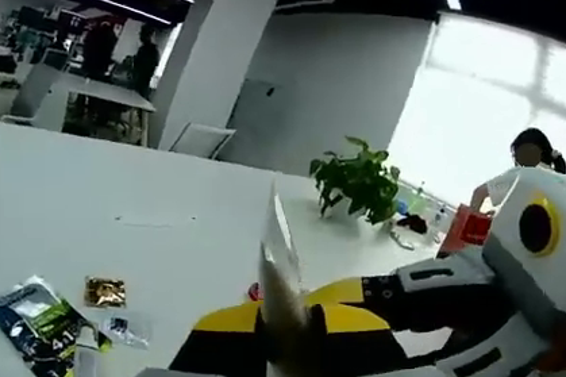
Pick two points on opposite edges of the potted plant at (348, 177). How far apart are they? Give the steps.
Physical span ≈ 36.5 cm
Edge pixels: (309, 171), (397, 185)
Span in pixels = √((397 - 309)² + (185 - 171)²) = 89 px
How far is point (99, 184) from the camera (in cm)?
62.2
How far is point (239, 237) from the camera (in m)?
0.697
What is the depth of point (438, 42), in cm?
238.0
